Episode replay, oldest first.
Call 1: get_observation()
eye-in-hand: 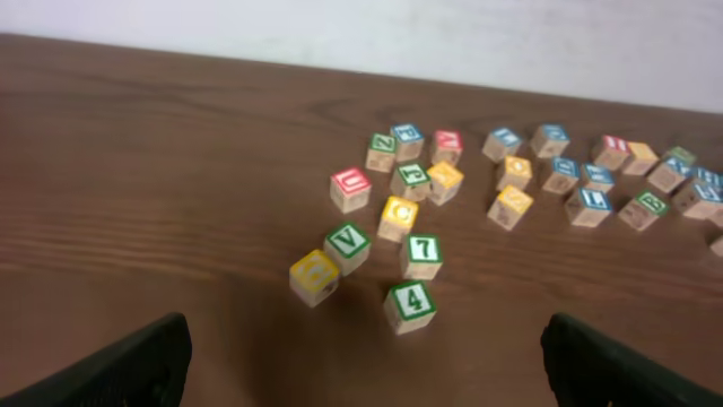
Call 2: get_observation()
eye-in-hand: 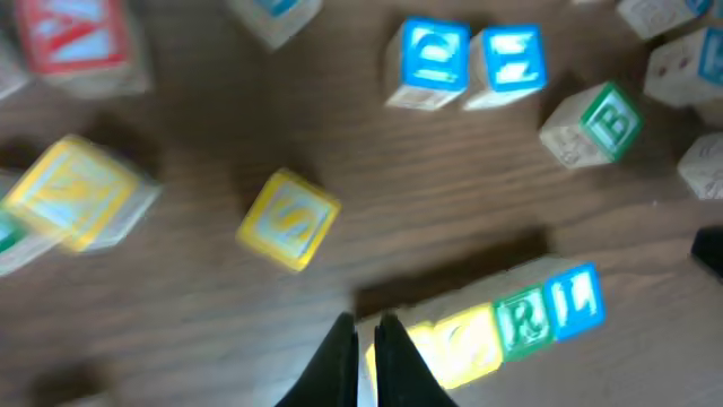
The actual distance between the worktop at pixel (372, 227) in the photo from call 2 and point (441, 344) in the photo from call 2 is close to 6.3 cm.
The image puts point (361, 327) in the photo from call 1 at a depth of 30.7 cm.
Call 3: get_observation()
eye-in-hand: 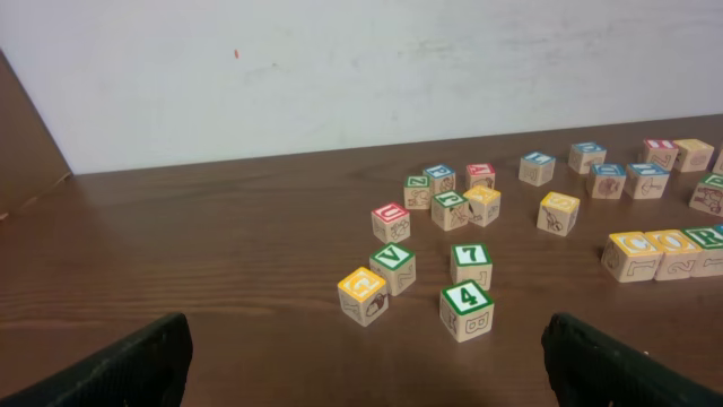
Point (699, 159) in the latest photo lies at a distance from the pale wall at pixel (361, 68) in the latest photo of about 45.3 cm.
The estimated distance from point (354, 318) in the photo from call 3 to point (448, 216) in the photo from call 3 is 15.2 cm.
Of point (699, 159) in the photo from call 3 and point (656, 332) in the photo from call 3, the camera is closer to point (656, 332) in the photo from call 3.
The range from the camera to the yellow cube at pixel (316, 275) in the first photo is 29.9 cm.
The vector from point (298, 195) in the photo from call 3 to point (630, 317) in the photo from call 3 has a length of 38.3 cm.
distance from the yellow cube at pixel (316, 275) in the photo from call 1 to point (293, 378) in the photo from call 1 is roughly 7.8 cm
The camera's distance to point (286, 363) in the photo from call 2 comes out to 17.5 cm.
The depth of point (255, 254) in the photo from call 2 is 17.2 cm.
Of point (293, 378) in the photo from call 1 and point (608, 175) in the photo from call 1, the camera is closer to point (293, 378) in the photo from call 1.
